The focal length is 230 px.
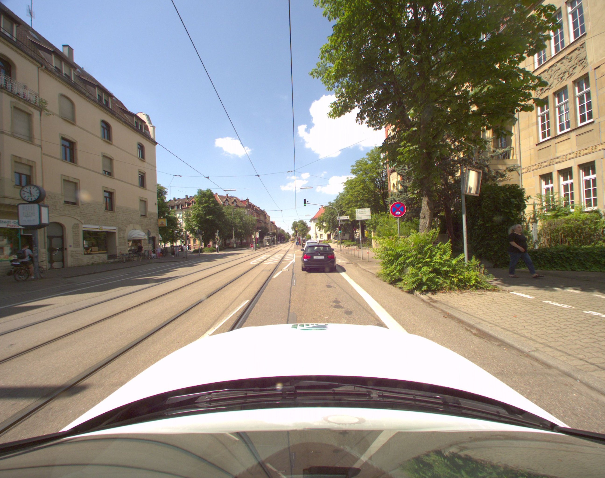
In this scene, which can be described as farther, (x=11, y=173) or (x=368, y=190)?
(x=368, y=190)

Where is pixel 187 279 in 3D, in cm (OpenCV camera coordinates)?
(-530, 184, 1002)

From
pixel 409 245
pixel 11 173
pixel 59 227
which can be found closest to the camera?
pixel 409 245

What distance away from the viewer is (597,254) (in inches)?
299

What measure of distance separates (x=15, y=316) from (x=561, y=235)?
65.3ft

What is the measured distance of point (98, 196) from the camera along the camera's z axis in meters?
21.4

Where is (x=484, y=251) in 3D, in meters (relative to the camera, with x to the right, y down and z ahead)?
(7.01, 0.54, 8.91)

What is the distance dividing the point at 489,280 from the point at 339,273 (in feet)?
18.5

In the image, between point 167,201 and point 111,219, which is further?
point 167,201

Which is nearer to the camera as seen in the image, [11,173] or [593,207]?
[593,207]

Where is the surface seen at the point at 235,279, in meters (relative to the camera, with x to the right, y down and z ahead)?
(-3.03, 1.75, 9.66)

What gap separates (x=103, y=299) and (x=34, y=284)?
8862 millimetres

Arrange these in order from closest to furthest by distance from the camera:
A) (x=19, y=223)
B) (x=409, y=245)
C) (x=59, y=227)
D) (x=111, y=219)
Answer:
(x=409, y=245) < (x=19, y=223) < (x=59, y=227) < (x=111, y=219)

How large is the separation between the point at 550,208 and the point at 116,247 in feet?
111

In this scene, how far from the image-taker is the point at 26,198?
48.0ft

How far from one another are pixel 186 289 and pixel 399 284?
281 inches

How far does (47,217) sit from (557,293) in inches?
843

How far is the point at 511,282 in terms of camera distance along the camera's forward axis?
6.36 metres

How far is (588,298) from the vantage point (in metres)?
4.60

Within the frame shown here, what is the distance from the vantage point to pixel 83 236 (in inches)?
770

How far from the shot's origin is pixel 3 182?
1350 centimetres

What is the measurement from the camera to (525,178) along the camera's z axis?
43.7 feet

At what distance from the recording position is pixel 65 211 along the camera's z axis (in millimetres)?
18171
